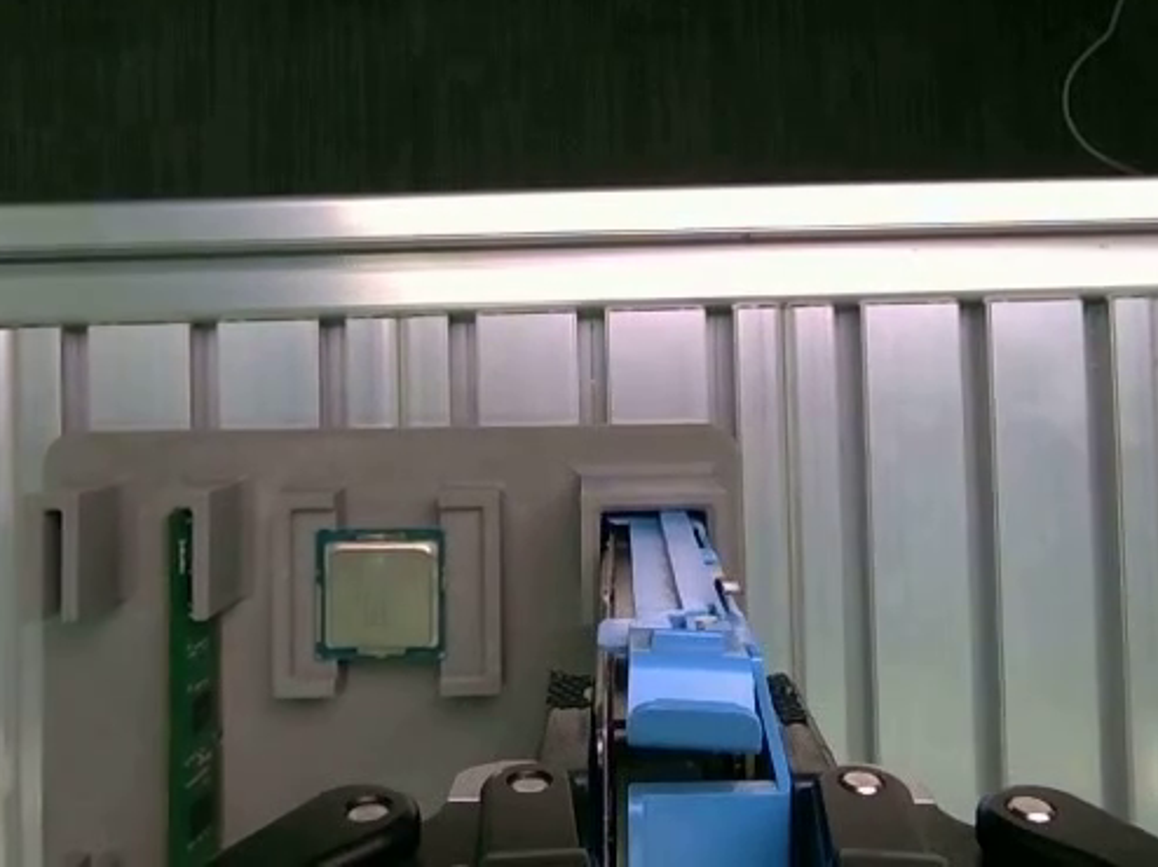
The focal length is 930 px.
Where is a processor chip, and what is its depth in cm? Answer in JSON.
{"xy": [380, 594], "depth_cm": 26.1}
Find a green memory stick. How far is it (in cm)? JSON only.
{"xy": [193, 704], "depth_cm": 25.6}
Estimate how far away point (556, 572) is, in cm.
27.4
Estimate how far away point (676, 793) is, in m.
0.114
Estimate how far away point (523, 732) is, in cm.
27.3
